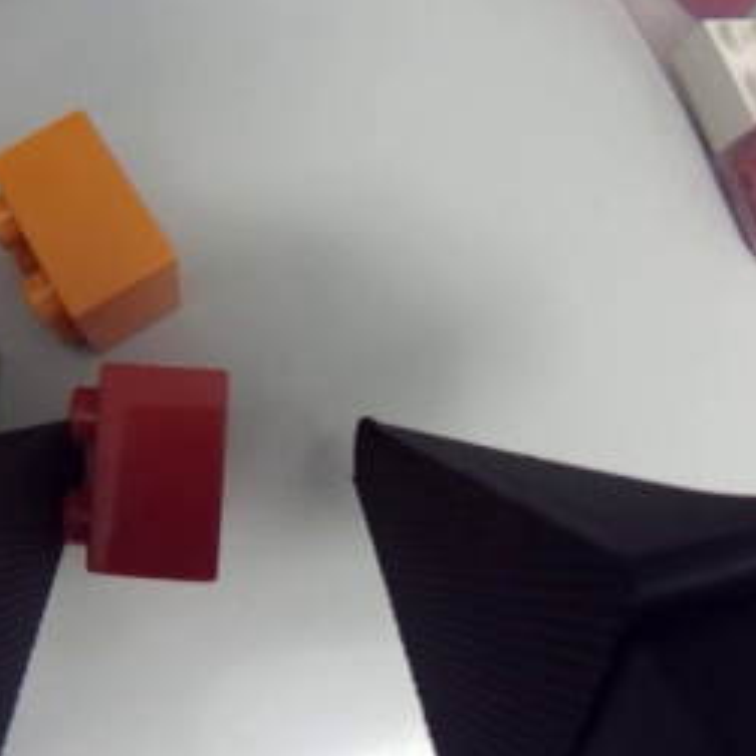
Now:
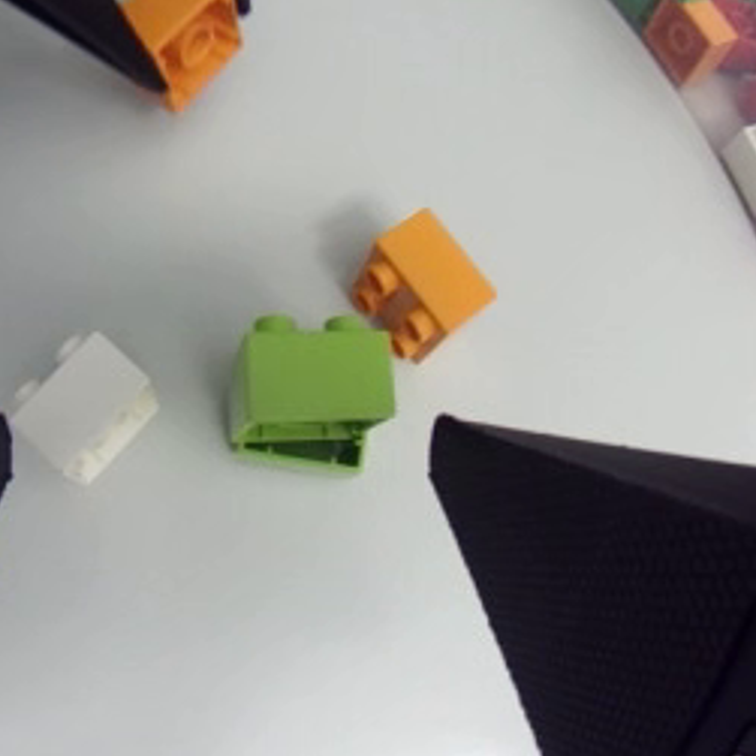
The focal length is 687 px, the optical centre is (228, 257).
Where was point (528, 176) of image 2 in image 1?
[341, 75]
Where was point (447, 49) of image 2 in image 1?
out of view
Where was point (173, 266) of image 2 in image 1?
out of view
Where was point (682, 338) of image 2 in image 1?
[579, 335]
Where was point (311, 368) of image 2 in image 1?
out of view
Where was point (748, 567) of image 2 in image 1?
on the gripper
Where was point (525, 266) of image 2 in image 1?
[312, 209]
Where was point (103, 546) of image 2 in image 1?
out of view
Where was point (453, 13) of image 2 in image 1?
out of view
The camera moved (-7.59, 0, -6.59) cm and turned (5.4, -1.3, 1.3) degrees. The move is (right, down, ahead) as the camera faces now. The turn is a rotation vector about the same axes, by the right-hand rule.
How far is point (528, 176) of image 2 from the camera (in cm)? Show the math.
In image 1: (341, 75)
Lens distortion: too large to triangulate
Depth ≈ 22.3 cm
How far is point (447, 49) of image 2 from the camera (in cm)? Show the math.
In image 1: out of view, so can't triangulate
Depth ≈ 24.4 cm
